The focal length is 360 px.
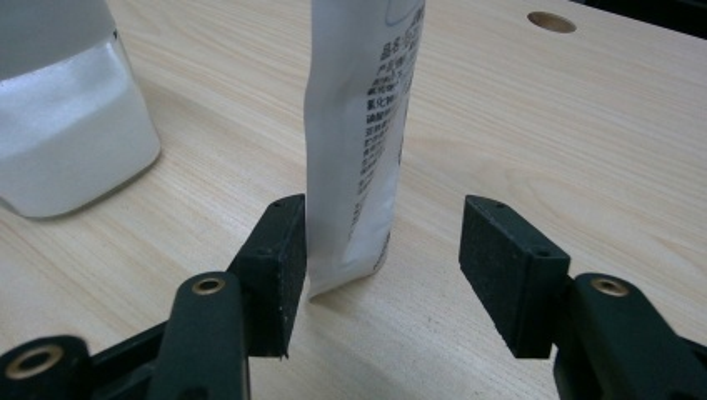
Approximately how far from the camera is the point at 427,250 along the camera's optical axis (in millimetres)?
172

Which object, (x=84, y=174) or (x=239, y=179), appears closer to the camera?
(x=84, y=174)

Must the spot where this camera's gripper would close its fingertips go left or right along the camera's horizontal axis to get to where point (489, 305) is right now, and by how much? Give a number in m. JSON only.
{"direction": "right", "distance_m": 0.023}

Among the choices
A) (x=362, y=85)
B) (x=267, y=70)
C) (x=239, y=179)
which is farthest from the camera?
(x=267, y=70)

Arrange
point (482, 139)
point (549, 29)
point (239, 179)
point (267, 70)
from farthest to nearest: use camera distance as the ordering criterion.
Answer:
point (549, 29) > point (267, 70) > point (482, 139) > point (239, 179)

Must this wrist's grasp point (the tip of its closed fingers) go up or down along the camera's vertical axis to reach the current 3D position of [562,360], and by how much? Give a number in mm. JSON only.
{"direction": "down", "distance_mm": 24}

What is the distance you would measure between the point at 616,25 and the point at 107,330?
508 mm

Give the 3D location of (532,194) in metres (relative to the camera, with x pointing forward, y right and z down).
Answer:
(0.203, 0.101, -0.003)

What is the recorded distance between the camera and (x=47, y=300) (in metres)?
0.140

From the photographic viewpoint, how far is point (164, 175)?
186 millimetres

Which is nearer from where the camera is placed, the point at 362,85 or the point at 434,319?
the point at 362,85

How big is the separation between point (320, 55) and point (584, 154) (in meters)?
0.229

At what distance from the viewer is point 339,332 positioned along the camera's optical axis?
14.3 centimetres

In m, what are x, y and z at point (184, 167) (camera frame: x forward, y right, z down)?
(0.191, -0.089, -0.017)

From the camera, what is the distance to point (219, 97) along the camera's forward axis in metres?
0.233

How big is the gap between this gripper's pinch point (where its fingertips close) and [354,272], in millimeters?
42

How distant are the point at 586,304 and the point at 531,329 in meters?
0.015

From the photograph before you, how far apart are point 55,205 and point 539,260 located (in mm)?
187

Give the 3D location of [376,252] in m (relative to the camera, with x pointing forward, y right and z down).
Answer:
(0.150, 0.010, 0.022)

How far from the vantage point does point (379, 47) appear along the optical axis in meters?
0.064

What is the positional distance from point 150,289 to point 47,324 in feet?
0.116

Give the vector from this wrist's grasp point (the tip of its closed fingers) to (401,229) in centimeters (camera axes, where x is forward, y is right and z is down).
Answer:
(6.6, 1.5, 0.8)

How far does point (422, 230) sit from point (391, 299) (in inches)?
1.61

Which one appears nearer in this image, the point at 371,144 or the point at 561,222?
the point at 371,144

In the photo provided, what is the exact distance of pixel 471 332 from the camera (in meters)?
0.148

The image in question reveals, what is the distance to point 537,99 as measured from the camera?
0.885 ft

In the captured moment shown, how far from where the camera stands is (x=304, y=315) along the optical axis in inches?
5.75
